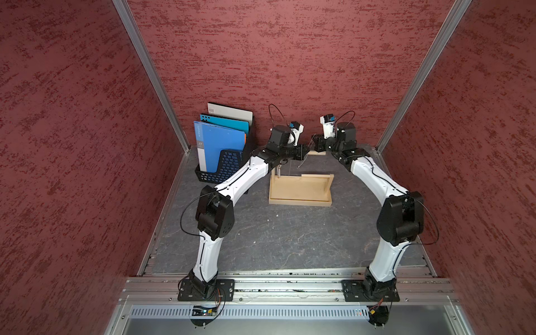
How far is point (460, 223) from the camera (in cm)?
73.2
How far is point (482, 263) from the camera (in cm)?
65.3
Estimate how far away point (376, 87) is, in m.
0.971
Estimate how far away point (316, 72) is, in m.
0.905
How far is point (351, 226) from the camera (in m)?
0.921
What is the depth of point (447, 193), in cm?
78.7
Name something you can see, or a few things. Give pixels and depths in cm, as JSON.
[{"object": "white grey folder", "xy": [229, 112], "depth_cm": 99.7}]
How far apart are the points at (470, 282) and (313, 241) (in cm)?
54.3
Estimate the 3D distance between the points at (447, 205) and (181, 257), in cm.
108.4
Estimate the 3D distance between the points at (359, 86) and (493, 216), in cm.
68.9
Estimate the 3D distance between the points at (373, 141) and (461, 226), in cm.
63.5
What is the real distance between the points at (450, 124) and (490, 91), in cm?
16.1
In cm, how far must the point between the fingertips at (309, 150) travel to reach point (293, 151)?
12.0
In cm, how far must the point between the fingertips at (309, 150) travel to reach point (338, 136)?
16.1
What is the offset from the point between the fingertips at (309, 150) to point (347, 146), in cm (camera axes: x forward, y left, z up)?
-14.8, -10.8, 0.0
